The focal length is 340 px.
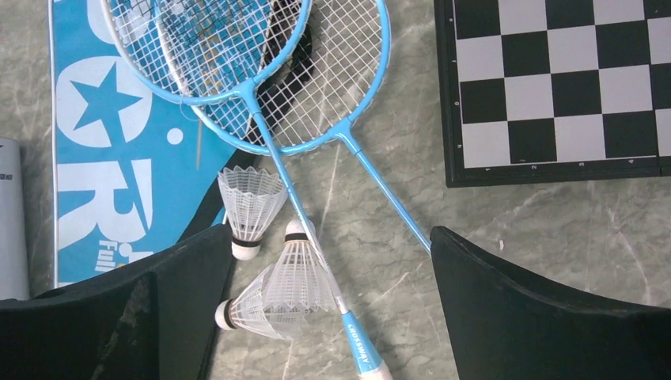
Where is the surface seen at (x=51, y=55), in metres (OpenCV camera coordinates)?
(-0.295, -0.135, 0.345)

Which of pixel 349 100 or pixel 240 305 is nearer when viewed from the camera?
pixel 240 305

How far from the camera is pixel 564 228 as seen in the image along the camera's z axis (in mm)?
286

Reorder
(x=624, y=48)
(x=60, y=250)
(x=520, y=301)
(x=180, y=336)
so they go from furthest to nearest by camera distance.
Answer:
1. (x=60, y=250)
2. (x=624, y=48)
3. (x=180, y=336)
4. (x=520, y=301)

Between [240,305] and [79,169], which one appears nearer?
[240,305]

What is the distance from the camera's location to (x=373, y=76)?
0.288 m

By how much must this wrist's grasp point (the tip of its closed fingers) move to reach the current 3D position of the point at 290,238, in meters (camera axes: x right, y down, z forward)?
(-0.038, 0.024, 0.140)

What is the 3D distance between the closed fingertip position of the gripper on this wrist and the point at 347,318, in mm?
159

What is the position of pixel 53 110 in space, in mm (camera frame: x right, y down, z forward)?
(-290, -78, 341)

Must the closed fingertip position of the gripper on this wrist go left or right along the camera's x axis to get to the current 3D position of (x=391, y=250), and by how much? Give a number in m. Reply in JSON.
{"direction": "right", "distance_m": 0.050}

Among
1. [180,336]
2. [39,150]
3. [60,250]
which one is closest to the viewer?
[180,336]

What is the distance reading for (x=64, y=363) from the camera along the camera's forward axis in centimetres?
6.2

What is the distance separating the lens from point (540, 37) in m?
0.276

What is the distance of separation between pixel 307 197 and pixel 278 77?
111 mm

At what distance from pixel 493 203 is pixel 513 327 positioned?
9.38 inches

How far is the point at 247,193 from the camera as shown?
263 millimetres

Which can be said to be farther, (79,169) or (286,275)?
(79,169)

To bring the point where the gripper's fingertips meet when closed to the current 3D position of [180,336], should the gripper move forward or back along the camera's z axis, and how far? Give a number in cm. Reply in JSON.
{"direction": "back", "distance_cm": 4.6}

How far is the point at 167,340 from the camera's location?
0.316ft

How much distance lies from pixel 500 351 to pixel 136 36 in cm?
39.1

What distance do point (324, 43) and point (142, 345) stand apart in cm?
29.6

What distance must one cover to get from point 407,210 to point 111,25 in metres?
0.328

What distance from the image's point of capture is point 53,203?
0.335 meters

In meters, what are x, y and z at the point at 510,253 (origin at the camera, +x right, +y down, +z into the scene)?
(0.144, 0.056, 0.291)

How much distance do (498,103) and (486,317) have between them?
0.233 metres

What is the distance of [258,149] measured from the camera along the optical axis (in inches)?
11.88

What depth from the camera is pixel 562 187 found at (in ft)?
0.944
